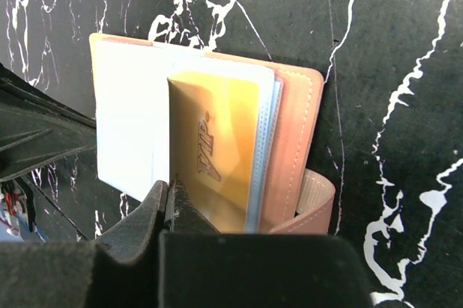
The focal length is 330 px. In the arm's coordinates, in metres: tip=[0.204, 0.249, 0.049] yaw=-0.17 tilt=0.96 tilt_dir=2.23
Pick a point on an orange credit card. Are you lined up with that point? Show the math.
Orange credit card: pixel (219, 146)
Spot straight below the gripper: (198, 176)
Error right in the image ≈ 0.012 m
Error up in the image ≈ 0.018 m
Image right, in the arm's axes = (cos(yaw), sin(yaw)) = (cos(-0.17), sin(-0.17)) = (0.986, -0.169)
Image up, in the arm's axes = (-sin(yaw), cos(yaw)) = (0.169, 0.986)
Move = error right * image right + error up * image up = 0.012 * (0.986, -0.169) + 0.018 * (0.169, 0.986) = (0.015, 0.016) m
Target = tip + move = (0.204, 0.249) + (0.015, 0.016) = (0.219, 0.265) m
Length of the move = sqrt(0.015^2 + 0.016^2) = 0.022 m
Lined up (within 0.02 m)? 0.022 >= 0.02, so no
